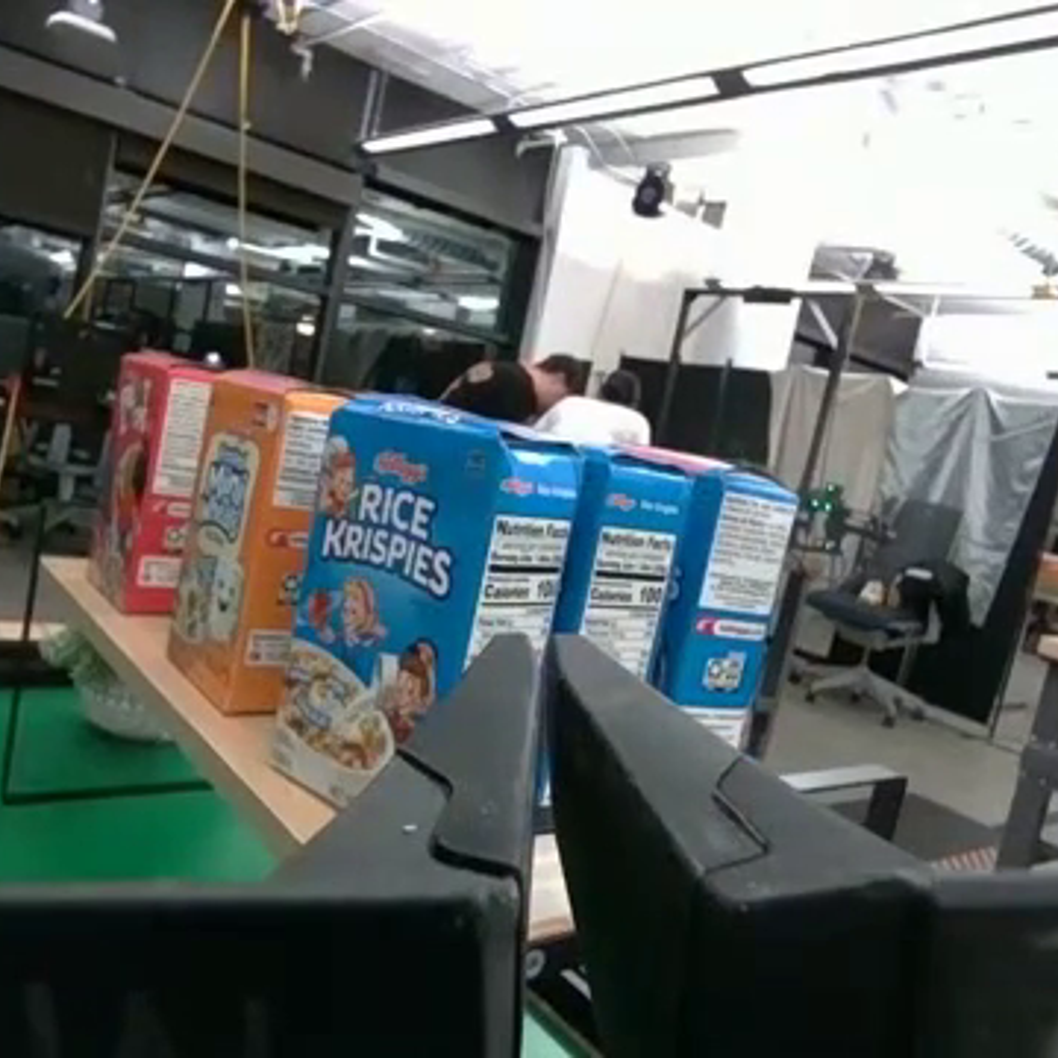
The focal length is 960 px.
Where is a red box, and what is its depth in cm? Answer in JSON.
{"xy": [163, 395], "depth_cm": 44.6}
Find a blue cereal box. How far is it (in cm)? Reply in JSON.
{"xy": [451, 486], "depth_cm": 26.8}
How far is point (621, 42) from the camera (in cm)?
381.8
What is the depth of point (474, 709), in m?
0.084
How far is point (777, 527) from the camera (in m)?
0.315
